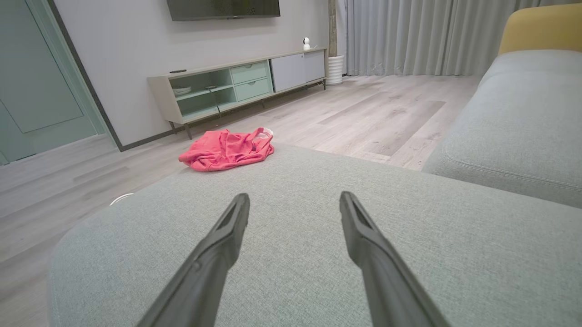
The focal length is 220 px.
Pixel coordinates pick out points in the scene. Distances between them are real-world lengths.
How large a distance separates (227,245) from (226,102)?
221.1cm

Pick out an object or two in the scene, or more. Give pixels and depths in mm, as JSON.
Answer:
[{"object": "red garment", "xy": [227, 150], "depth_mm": 486}]

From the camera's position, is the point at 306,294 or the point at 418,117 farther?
the point at 418,117

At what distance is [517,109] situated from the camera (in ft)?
1.84

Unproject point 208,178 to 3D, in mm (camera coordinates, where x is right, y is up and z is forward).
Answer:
(-157, 6, 426)

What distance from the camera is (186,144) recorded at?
1.76 metres

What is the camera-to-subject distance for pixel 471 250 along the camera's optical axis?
0.20 metres

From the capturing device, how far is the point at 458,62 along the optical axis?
2.71 m

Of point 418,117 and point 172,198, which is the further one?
point 418,117

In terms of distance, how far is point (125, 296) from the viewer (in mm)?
235

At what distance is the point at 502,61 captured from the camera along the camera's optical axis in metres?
1.36

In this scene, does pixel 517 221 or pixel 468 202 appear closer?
pixel 517 221

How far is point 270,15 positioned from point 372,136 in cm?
185.1

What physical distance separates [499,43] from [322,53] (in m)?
1.99

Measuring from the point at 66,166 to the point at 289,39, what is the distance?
2559mm

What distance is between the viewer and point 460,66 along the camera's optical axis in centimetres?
271.8

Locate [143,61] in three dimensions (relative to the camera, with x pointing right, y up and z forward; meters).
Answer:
(-1.176, 0.957, 1.738)

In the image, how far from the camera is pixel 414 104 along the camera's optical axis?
1.89 meters
